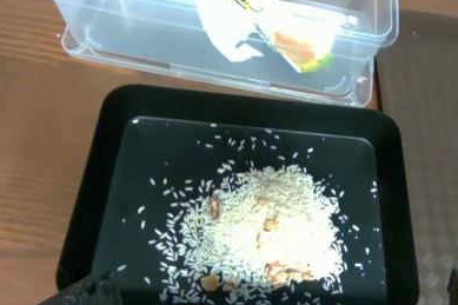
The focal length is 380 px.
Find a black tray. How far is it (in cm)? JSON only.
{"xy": [157, 120], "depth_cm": 36.9}
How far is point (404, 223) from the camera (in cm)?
33.5
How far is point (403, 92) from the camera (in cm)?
43.4
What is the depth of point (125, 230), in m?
0.320
